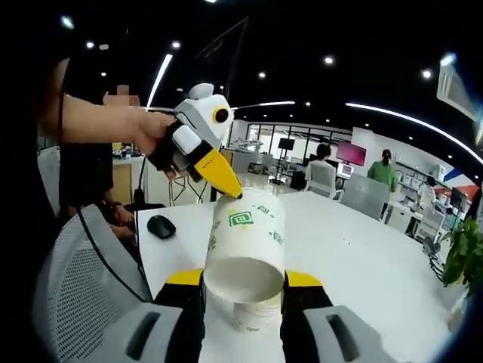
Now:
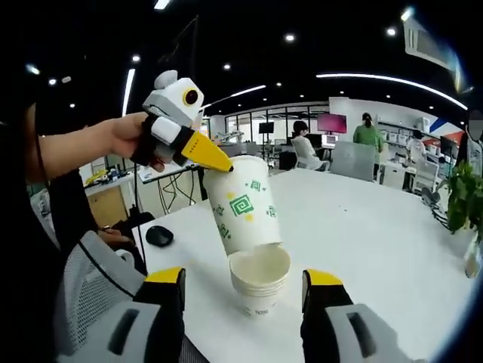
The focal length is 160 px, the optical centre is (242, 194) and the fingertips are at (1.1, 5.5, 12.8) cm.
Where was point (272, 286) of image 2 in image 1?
[268, 308]
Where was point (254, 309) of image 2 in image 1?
[246, 325]
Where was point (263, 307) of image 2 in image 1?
[255, 325]
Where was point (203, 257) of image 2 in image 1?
[201, 258]
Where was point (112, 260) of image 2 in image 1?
[108, 239]
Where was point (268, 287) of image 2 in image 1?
[263, 309]
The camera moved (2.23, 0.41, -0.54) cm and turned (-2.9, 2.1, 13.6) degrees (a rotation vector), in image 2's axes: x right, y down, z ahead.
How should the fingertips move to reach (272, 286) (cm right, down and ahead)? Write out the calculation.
Same point in image 1: (268, 308)
Lens distortion: too large to triangulate
Estimated depth ~ 14.8 cm
Right of the camera ~ 3.2 cm
Down from the camera ~ 9.8 cm
Offset = (right, down, depth) - fingertips = (3.2, 9.8, 14.8) - (1.1, 5.5, 12.8) = (2.1, 4.3, 2.0) cm
Would the fingertips close on that exact spot? no
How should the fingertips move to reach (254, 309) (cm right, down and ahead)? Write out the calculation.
Same point in image 1: (246, 325)
Lens distortion: too large to triangulate
Estimated depth ~ 17.2 cm
Right of the camera ~ 1.6 cm
Down from the camera ~ 15.3 cm
Offset = (right, down, depth) - fingertips = (1.6, 15.3, 17.2) - (1.1, 5.5, 12.8) = (0.5, 9.8, 4.4) cm
Would the fingertips close on that exact spot? no
